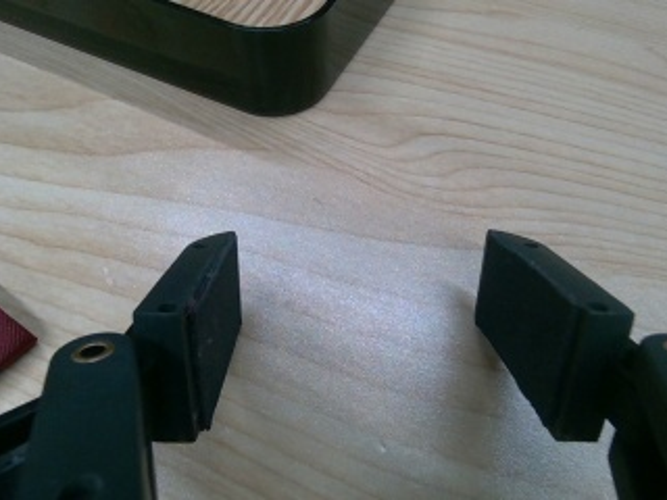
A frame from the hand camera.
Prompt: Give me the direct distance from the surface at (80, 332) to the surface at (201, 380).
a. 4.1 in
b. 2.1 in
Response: b

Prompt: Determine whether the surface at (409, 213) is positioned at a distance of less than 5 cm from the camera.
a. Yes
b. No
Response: b

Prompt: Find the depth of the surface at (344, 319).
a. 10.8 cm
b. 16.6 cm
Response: a

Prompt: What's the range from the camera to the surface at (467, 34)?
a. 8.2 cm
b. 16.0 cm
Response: b

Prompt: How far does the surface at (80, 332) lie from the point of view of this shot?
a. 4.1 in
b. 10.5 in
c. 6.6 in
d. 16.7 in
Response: a

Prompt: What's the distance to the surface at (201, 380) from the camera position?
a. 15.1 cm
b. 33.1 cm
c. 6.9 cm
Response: c

